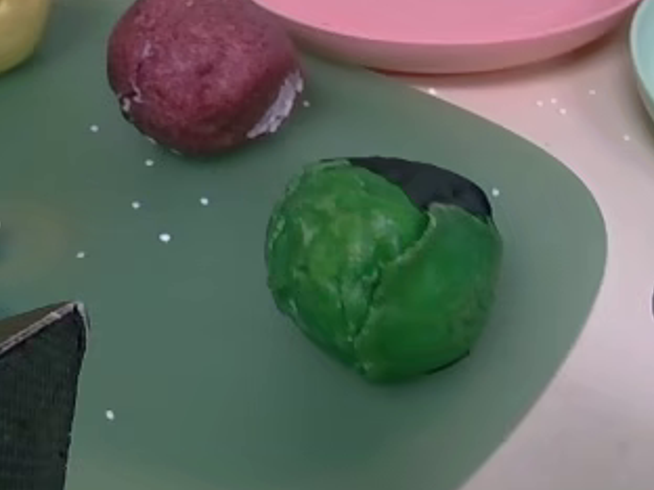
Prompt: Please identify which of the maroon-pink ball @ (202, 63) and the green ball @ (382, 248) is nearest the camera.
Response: The green ball.

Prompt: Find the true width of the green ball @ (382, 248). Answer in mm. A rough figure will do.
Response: 59 millimetres.

